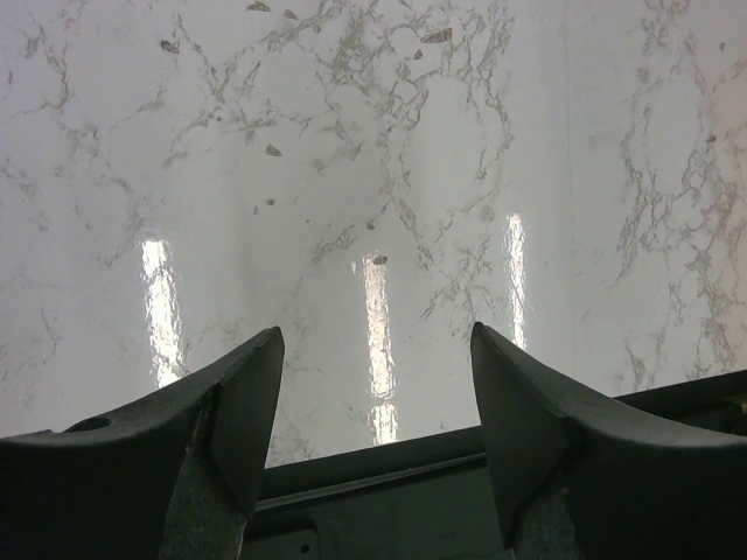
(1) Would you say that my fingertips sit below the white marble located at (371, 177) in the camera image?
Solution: yes
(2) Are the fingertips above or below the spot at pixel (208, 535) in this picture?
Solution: above
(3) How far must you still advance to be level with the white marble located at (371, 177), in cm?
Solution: about 18.2 cm
